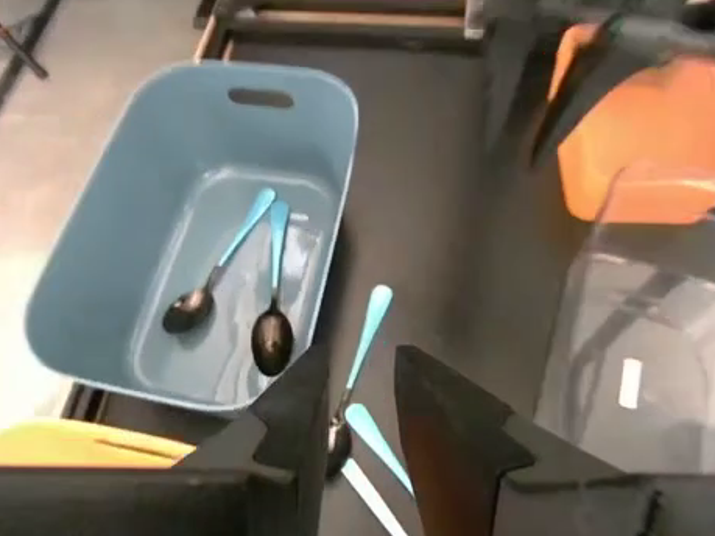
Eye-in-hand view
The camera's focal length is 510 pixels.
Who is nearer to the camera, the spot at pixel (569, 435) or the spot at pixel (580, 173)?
The spot at pixel (569, 435) is closer to the camera.
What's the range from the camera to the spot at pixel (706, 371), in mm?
Depth: 413 mm.
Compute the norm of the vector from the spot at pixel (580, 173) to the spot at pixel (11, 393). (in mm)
About 1361 mm.
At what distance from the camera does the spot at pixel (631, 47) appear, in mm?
I'd estimate 264 mm.
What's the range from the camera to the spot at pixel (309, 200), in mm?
Around 495 mm.
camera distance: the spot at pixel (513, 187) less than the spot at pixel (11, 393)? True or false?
True
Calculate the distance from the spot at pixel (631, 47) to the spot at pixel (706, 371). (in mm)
277 mm
